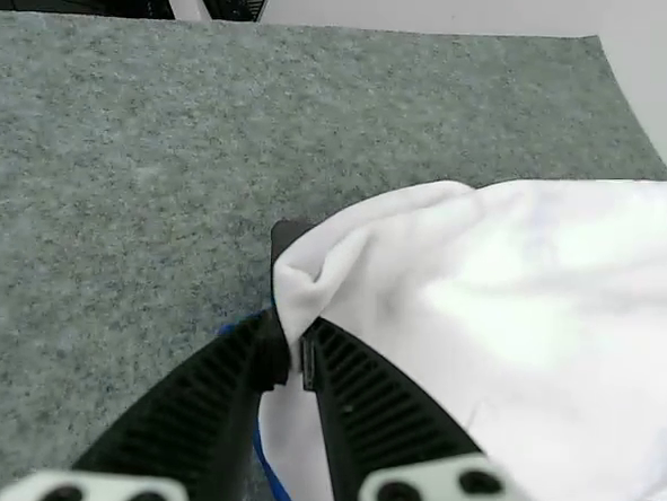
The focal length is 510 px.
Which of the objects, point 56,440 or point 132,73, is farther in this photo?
point 132,73

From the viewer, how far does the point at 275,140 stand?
0.32m

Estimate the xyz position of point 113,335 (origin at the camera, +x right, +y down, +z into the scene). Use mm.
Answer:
(-103, 40, 237)

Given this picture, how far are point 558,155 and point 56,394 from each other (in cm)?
37.6

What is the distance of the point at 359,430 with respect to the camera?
8.9cm

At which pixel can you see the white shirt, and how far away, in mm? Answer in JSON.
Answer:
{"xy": [505, 315], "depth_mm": 203}

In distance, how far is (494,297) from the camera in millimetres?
204

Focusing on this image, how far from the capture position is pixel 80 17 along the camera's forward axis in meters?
0.31

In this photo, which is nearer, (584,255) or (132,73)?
(584,255)

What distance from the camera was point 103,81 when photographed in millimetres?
296

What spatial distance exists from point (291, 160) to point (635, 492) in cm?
23.4

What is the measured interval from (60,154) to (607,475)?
0.954 ft

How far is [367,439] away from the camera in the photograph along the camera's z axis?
8.7cm

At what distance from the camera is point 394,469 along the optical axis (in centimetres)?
8.1

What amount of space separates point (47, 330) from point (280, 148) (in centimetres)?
16.5

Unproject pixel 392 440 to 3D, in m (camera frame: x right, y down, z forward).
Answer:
(0.010, 0.032, 0.087)

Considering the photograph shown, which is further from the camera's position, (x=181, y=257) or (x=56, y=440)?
(x=181, y=257)

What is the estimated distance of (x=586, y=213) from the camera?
0.22m
